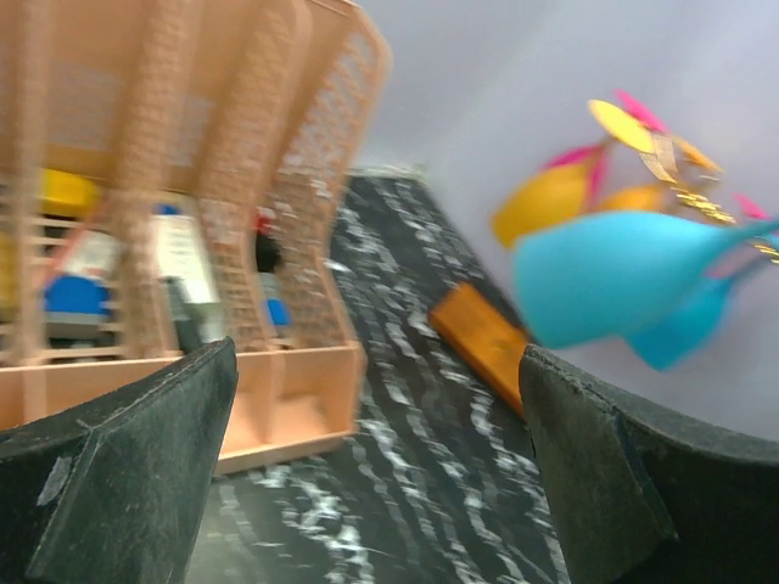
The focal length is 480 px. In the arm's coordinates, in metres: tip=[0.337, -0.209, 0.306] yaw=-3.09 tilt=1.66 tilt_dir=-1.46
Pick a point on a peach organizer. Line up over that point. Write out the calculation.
Peach organizer: at (234, 104)
Spot straight below the gripper: (152, 583)
Error right in the image ≈ -0.087 m (as if seen from straight overhead; perspective puts the point's pixel right of the landing spot)
Error up in the image ≈ 0.355 m
Image right, in the arm's axes = (cos(yaw), sin(yaw)) = (cos(-3.09), sin(-3.09)) = (-0.999, -0.052)
Image up, in the arm's axes = (-sin(yaw), cos(yaw)) = (0.052, -0.999)
Move = error right × image right + error up × image up = -0.087 × (-0.999, -0.052) + 0.355 × (0.052, -0.999) = (0.105, -0.350) m
Goal = tip + move = (0.337, -0.209) + (0.105, -0.350) = (0.442, -0.559) m
Length of the move = √(0.105² + (-0.350)²) = 0.365 m
Lined up already (within 0.02 m)? 0.365 ≥ 0.02, so no
